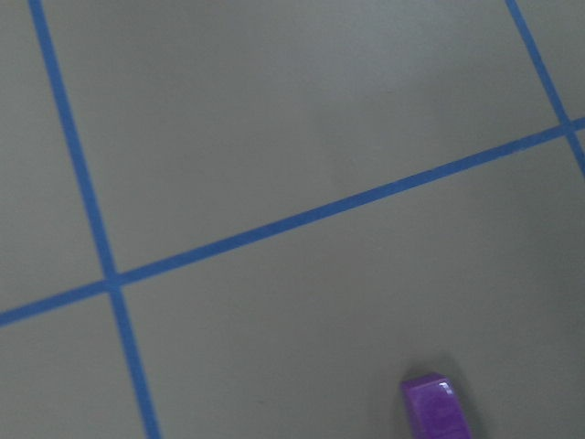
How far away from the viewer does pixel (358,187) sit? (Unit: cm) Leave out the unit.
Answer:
35.1
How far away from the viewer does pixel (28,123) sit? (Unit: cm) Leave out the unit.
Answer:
33.3
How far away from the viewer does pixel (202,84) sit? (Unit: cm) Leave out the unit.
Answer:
35.2
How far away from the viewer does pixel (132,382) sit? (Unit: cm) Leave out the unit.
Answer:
31.0
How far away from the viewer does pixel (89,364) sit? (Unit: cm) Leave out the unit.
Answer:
30.9
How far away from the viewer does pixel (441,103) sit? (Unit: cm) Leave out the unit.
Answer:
37.0
